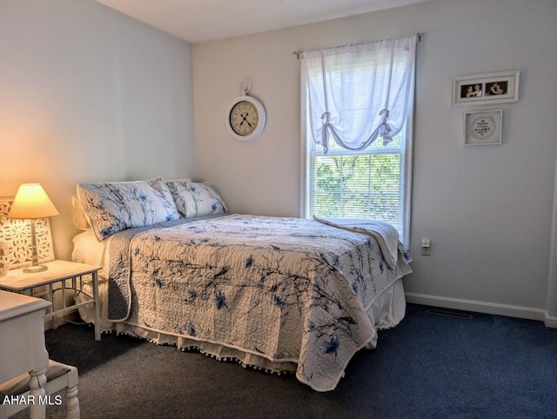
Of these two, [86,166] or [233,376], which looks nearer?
[233,376]

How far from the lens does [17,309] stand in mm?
1104

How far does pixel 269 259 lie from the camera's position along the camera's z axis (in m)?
2.18

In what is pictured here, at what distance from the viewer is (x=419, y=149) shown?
323 cm

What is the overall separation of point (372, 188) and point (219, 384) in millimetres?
2136

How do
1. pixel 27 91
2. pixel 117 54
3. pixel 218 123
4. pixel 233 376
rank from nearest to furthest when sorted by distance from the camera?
pixel 233 376 → pixel 27 91 → pixel 117 54 → pixel 218 123

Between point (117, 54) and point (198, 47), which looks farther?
point (198, 47)

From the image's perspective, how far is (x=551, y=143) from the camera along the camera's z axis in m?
2.81

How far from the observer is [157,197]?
3180 mm

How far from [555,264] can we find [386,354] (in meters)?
1.51

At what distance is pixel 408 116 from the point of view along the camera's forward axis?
3.23 meters

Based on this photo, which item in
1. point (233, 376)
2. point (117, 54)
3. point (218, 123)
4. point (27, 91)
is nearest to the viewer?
point (233, 376)

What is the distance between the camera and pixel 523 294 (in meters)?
2.97

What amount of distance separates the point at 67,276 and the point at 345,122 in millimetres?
2500

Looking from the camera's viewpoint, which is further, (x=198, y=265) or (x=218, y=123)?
(x=218, y=123)

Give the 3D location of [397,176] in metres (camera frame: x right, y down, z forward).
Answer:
(1.04, -0.29, 3.33)

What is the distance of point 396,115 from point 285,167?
116cm

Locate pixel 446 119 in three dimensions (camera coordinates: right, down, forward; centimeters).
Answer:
(139, -74, 312)

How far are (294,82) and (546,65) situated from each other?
2027 mm

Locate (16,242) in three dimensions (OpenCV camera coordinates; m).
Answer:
(-1.76, 0.22, 2.54)

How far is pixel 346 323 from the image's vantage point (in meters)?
2.06

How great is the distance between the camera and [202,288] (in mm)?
2373

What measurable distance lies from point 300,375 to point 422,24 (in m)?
2.87
